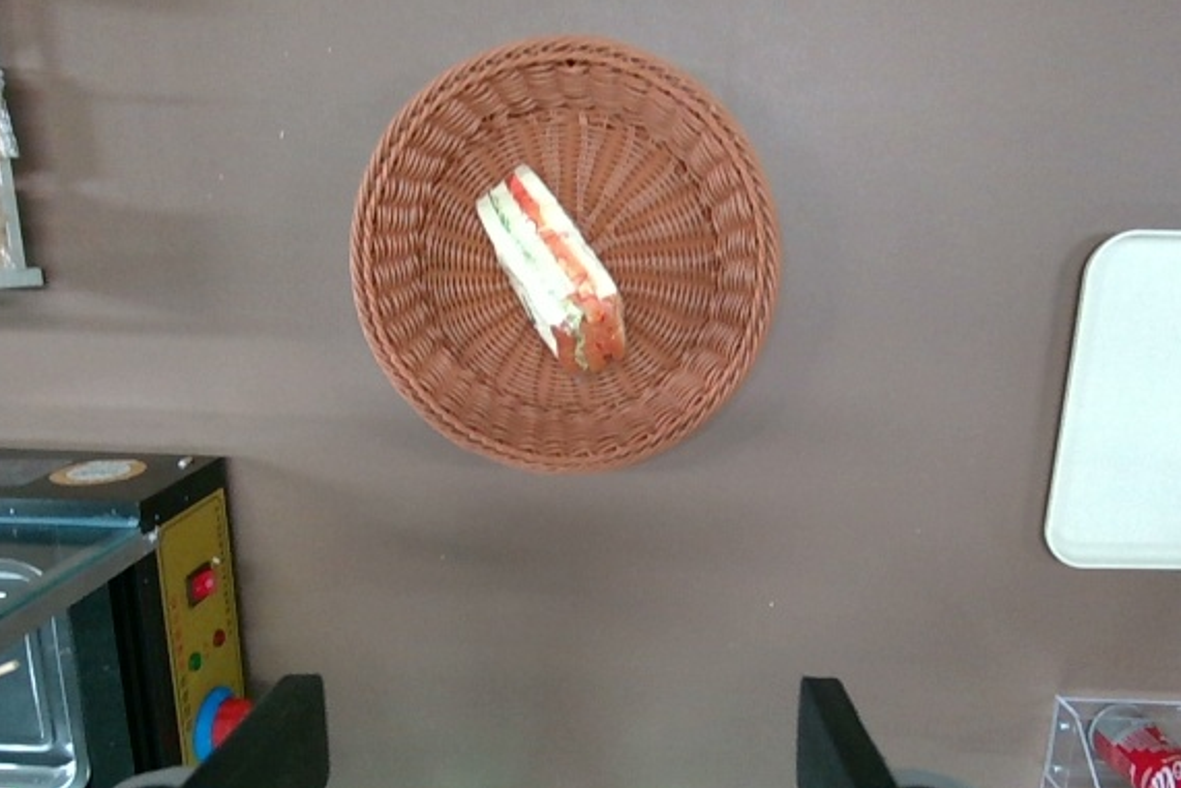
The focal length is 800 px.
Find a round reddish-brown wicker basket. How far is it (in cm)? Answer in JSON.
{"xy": [416, 340], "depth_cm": 58.5}
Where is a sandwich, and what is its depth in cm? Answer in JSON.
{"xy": [551, 267], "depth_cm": 50.0}
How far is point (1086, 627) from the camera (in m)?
0.669
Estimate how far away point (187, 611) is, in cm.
58.4
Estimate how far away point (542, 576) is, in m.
0.666
